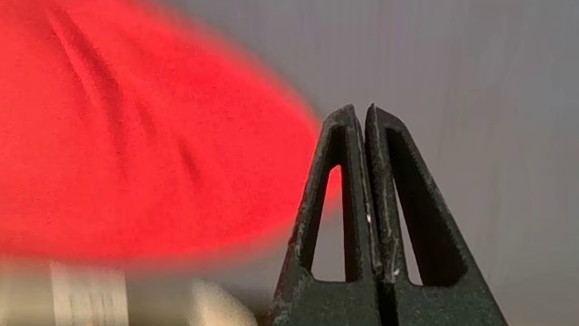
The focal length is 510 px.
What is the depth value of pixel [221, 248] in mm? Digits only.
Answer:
367
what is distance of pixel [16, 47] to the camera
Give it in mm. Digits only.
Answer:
359
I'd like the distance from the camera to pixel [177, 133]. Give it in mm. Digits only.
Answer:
355
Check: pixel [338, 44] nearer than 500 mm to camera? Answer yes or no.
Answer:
Yes.
